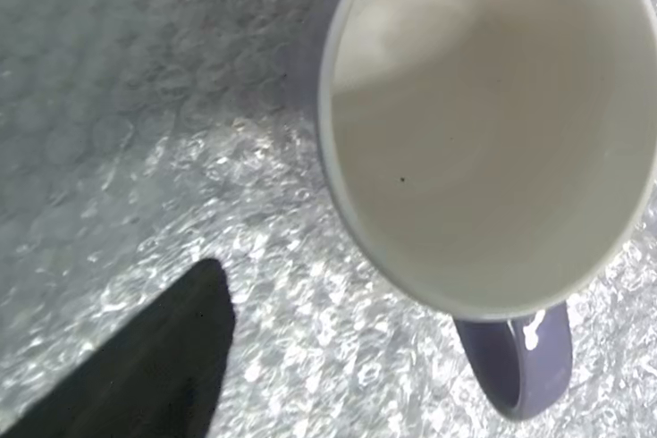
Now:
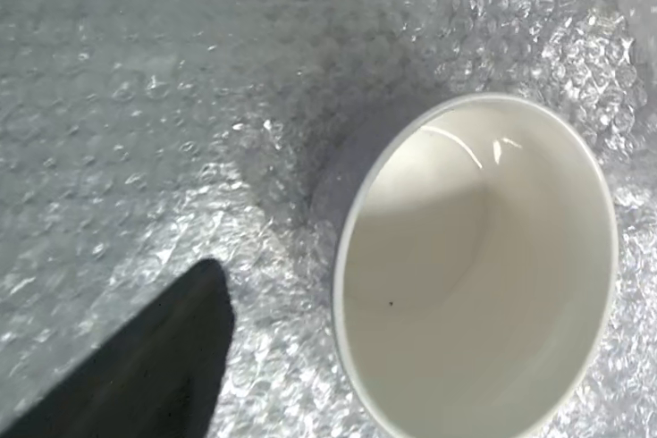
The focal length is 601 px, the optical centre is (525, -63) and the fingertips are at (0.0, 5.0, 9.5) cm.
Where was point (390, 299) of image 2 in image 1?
[398, 176]
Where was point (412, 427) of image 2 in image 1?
[453, 292]
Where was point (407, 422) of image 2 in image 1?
[446, 287]
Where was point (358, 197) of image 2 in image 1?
[328, 52]
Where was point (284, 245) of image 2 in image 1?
[265, 131]
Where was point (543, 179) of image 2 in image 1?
out of view
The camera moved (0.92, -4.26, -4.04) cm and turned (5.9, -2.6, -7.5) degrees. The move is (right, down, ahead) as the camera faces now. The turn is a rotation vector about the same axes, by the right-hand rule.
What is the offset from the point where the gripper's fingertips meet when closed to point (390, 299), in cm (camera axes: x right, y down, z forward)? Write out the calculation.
In image 1: (398, 176)
Lens distortion: small, but non-square pixels can throw off triangulation
Estimated depth ≈ 23.4 cm
Right of the camera ≈ -5.3 cm
Down from the camera ≈ 13.2 cm
Offset = (right, down, depth) - fingertips = (-5.3, 13.2, 23.4) - (0.0, 5.0, 9.5) = (-5.3, 8.2, 13.9) cm
Between the fingers? no
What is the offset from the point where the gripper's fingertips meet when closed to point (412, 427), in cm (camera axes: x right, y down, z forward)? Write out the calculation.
In image 1: (453, 292)
Lens distortion: small, but non-square pixels can throw off triangulation
Estimated depth ≈ 15.3 cm
Right of the camera ≈ -2.9 cm
Down from the camera ≈ 11.7 cm
Offset = (right, down, depth) - fingertips = (-2.9, 11.7, 15.3) - (0.0, 5.0, 9.5) = (-2.9, 6.7, 5.8) cm
Between the fingers? no
